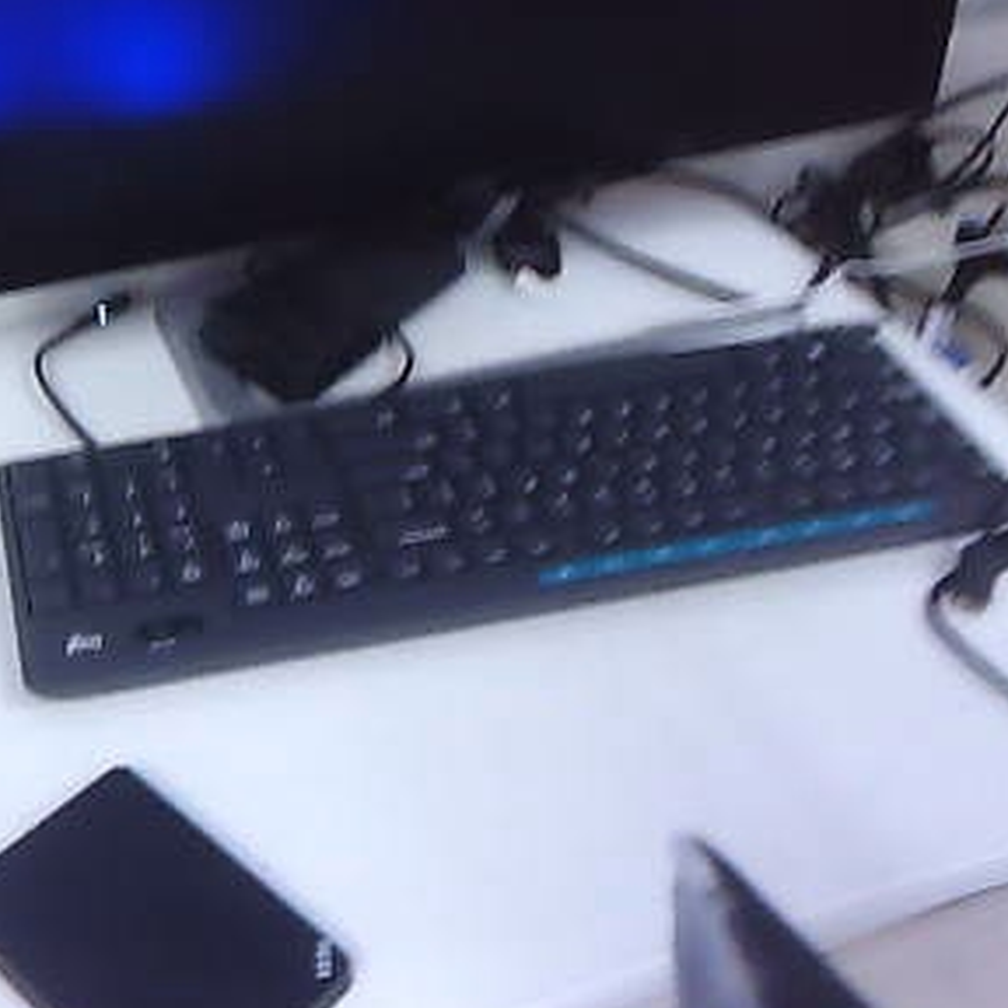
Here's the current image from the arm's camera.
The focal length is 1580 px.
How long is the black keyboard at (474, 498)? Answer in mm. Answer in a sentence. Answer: The overall length of the black keyboard at (474, 498) works out to 432 mm.
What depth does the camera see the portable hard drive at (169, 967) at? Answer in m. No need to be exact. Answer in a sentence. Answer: Relative to the camera, the portable hard drive at (169, 967) sits at a depth of 0.52 m.
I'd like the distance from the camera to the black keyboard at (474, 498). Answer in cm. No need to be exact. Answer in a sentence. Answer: The black keyboard at (474, 498) is at a depth of 69 cm.
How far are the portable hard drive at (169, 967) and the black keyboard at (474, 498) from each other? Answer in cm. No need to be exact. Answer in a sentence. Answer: The straight-line distance between the portable hard drive at (169, 967) and the black keyboard at (474, 498) is 25 cm.
